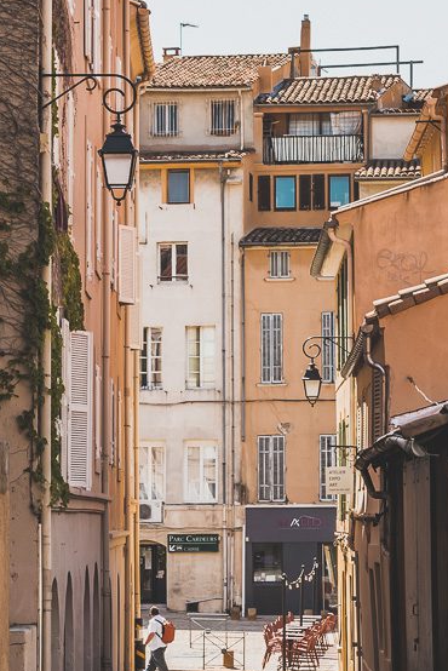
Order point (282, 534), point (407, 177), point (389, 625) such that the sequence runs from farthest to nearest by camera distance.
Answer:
point (282, 534), point (407, 177), point (389, 625)

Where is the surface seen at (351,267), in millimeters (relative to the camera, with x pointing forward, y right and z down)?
(33248, 2145, -1148)

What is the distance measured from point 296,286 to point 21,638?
50.5m

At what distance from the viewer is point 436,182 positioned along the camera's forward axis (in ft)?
103

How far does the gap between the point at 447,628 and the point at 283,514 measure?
46561 mm

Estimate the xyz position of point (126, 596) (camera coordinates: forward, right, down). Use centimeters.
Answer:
(3435, -167, 447)

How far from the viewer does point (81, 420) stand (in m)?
22.0

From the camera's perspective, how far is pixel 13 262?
19.2 meters

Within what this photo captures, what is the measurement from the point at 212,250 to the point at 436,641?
47289 millimetres

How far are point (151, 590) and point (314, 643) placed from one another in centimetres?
2077

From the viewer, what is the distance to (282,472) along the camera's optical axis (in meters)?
67.1

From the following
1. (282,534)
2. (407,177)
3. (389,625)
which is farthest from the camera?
(282,534)

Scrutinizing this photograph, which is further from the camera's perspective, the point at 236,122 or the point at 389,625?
the point at 236,122

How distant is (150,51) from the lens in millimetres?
41873

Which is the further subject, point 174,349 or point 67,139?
point 174,349

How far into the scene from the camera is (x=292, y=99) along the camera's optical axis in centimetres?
6925

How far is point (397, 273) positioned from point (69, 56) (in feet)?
34.9

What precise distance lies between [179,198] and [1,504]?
52.1m

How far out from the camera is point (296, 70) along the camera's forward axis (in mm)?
75032

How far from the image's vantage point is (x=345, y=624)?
38.2 metres

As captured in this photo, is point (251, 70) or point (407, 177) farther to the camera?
point (251, 70)

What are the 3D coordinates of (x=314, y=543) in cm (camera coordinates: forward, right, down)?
(6658, 301, 691)

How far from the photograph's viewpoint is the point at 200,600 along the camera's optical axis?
221 feet
